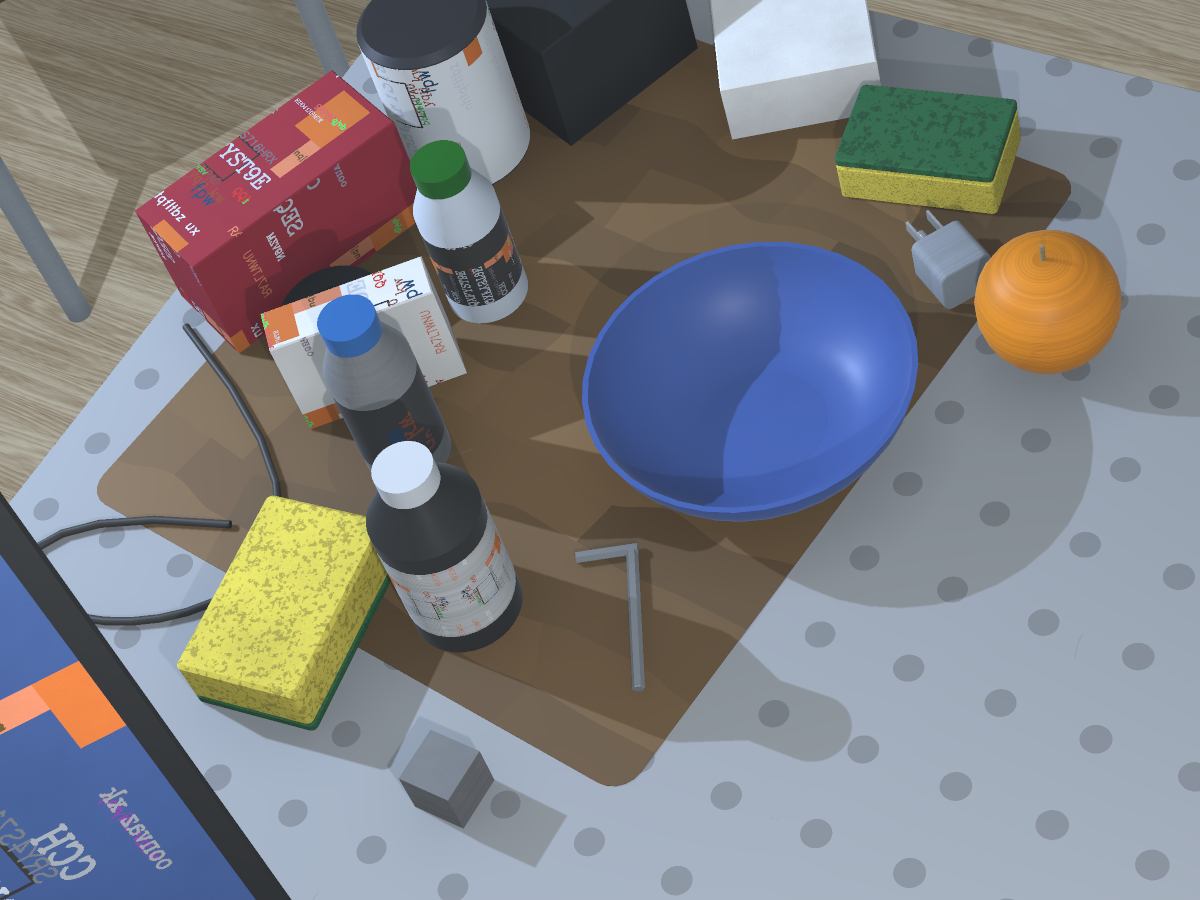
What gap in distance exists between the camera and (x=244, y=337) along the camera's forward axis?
4.490 feet

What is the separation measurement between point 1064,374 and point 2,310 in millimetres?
1798

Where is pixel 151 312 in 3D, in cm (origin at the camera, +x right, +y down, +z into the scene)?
(-50.0, -15.3, 273.6)

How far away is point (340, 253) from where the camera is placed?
1379 millimetres

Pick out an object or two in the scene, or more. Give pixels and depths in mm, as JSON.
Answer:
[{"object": "bowl", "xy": [751, 380], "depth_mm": 1280}]

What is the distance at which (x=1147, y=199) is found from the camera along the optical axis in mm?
1300

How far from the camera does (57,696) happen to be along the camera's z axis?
0.765m

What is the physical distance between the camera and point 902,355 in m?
1.230

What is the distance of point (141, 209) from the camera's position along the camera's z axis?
1.349 m

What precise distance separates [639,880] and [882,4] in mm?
1812

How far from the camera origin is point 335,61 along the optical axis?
2694mm

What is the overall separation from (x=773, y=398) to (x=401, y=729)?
257mm

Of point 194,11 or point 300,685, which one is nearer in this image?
point 300,685

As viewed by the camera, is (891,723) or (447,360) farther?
(447,360)

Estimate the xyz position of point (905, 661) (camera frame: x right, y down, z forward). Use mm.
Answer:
(145, 101, 1166)

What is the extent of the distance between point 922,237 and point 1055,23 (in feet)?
4.841

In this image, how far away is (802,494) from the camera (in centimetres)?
117.6
